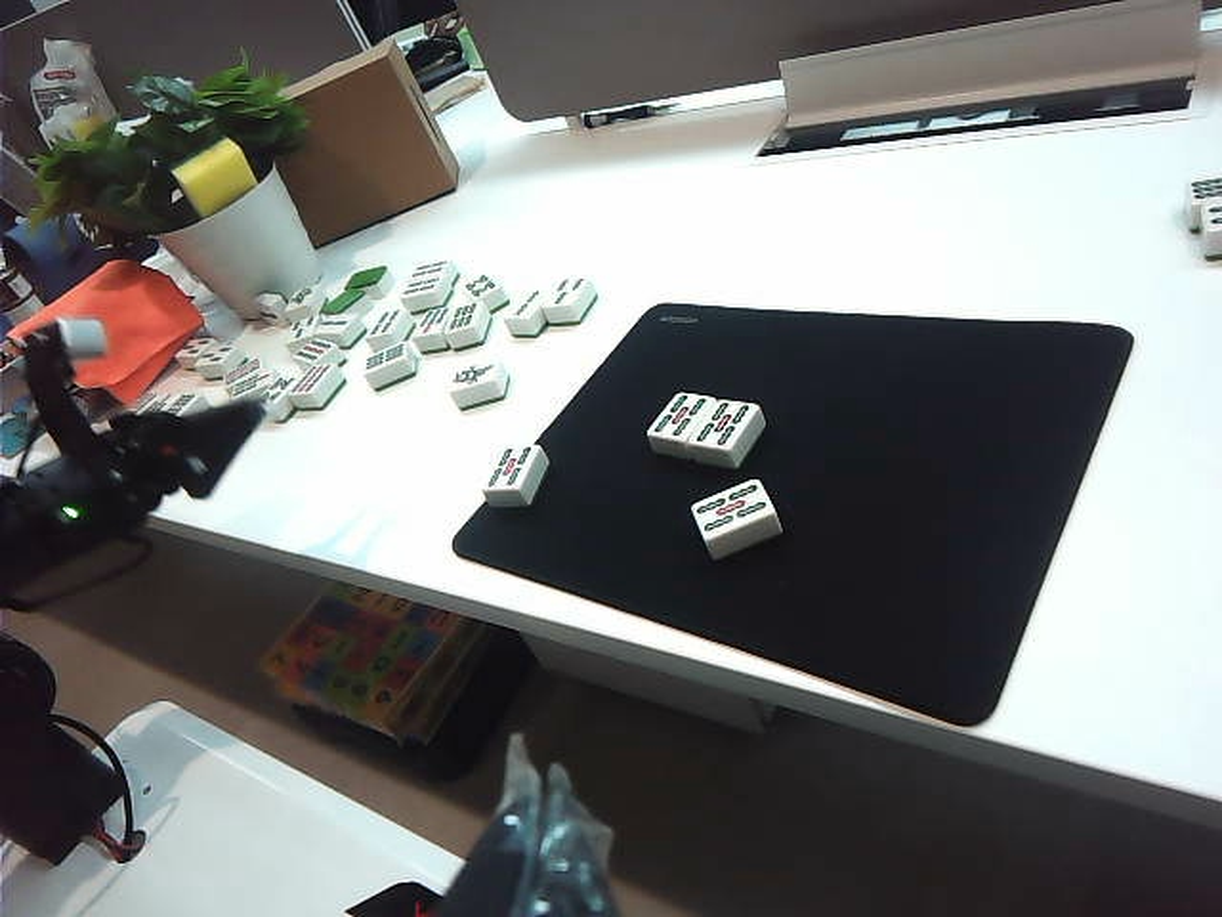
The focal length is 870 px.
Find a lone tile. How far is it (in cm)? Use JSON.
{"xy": [518, 476], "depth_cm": 59.7}
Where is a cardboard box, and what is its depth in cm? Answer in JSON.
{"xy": [373, 134], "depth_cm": 108.5}
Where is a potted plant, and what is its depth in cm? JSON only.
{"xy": [256, 243], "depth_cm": 101.2}
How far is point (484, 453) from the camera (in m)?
0.674
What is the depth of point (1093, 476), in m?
0.458
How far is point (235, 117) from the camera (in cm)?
102.5
